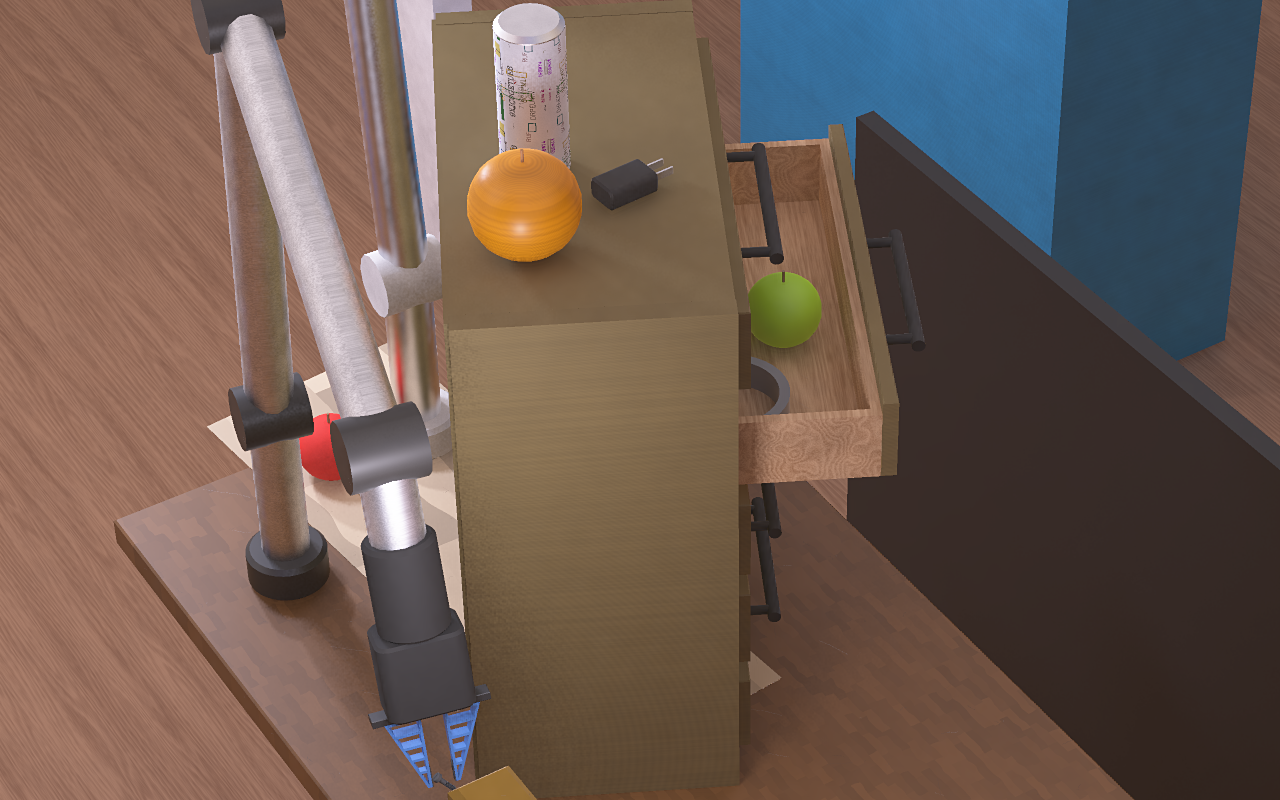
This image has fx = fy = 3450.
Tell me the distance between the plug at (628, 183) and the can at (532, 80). 11 cm
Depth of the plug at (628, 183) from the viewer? 256 cm
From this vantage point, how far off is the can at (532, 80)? 252 cm
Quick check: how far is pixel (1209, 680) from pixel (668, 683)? 63 cm
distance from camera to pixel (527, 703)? 269 cm
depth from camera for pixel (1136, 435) 304 cm
